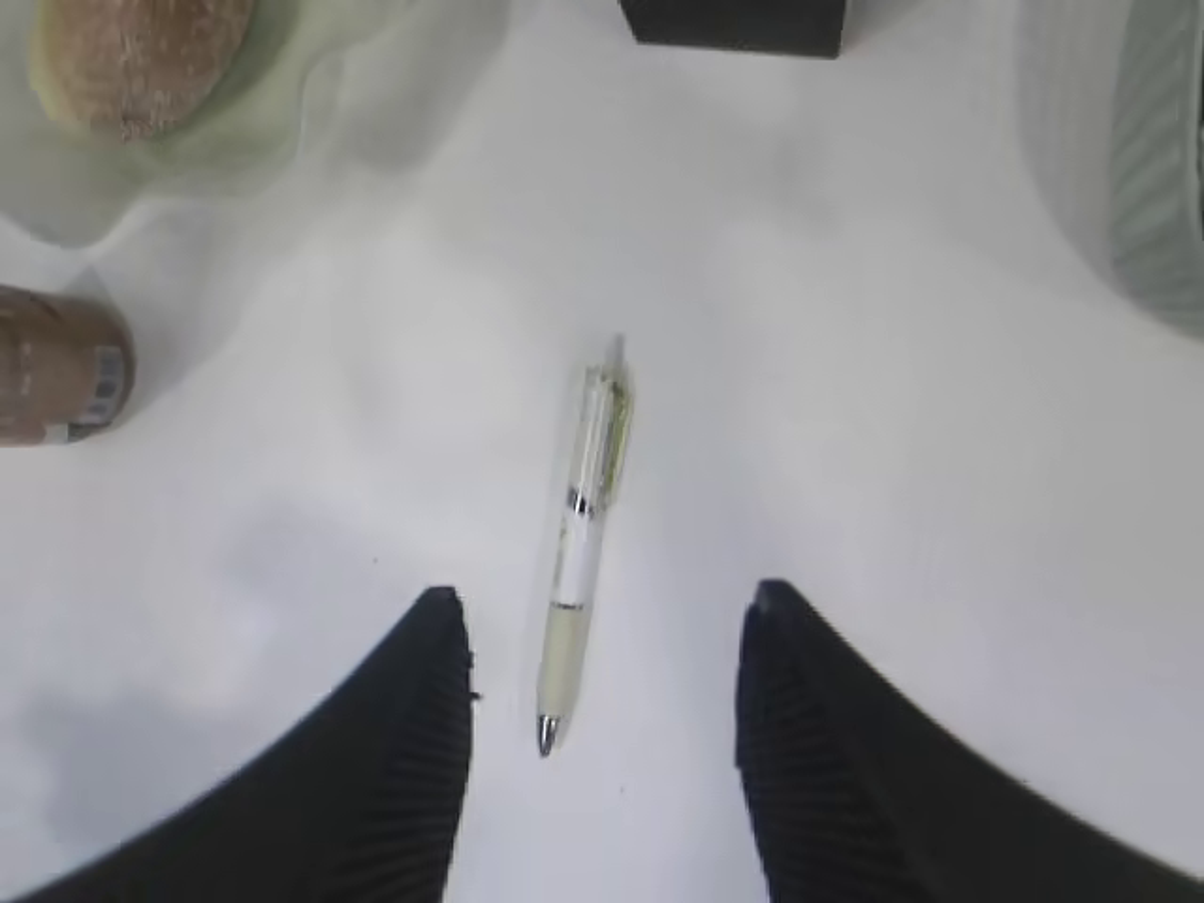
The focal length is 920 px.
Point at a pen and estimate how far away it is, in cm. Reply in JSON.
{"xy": [599, 446], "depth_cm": 31.9}
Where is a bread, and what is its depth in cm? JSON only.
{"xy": [119, 66], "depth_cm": 31.0}
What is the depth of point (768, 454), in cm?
31.7
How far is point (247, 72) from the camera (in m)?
0.352
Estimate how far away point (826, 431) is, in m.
0.313
